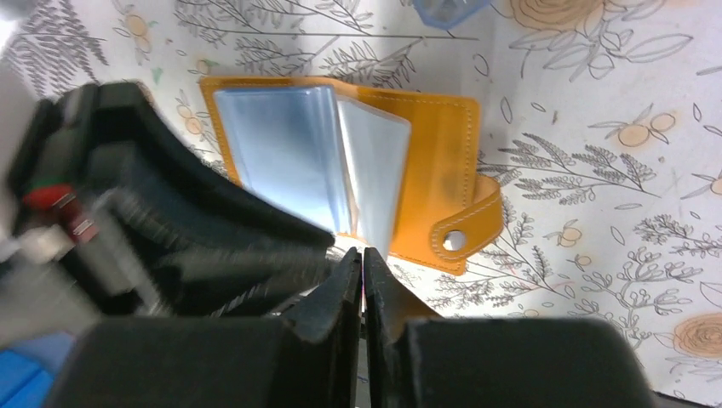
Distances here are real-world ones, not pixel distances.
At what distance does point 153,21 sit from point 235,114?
66 mm

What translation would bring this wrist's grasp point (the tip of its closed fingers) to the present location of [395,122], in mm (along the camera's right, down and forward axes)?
(14, -56, 11)

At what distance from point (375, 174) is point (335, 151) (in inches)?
1.29

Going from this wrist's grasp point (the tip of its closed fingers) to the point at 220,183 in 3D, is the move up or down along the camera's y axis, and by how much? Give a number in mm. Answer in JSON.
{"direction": "up", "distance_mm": 29}

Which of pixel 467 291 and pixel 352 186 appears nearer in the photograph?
pixel 352 186

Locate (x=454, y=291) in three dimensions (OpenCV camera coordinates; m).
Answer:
(0.061, 0.056, 0.250)

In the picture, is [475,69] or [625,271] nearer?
[475,69]

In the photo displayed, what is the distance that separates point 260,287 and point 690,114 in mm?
197

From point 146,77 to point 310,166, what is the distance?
0.116m

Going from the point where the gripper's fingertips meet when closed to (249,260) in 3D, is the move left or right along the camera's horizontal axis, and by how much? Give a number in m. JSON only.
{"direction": "left", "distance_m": 0.046}

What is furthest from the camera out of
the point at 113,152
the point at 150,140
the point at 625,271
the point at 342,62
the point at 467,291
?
the point at 467,291

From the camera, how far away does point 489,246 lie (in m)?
0.221

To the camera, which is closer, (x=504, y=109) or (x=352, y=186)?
(x=504, y=109)

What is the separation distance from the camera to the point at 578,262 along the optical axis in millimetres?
209

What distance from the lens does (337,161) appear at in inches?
8.19

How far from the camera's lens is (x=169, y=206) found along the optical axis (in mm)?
125

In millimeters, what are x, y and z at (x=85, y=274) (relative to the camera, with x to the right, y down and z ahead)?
(-87, 21, 114)

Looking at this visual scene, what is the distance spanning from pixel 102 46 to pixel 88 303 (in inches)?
6.97

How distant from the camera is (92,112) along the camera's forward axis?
120 millimetres

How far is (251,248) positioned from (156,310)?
0.130 ft

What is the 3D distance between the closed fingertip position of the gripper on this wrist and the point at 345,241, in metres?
0.100

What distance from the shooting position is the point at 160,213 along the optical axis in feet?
0.382

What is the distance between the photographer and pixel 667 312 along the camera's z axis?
210 mm

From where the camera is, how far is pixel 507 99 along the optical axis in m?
0.170

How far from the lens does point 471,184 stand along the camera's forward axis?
0.166 metres

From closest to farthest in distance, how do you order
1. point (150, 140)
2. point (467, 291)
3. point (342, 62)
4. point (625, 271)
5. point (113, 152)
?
point (113, 152) < point (150, 140) < point (342, 62) < point (625, 271) < point (467, 291)

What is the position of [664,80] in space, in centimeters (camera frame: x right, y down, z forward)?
(12.2, -5.2, 14.8)
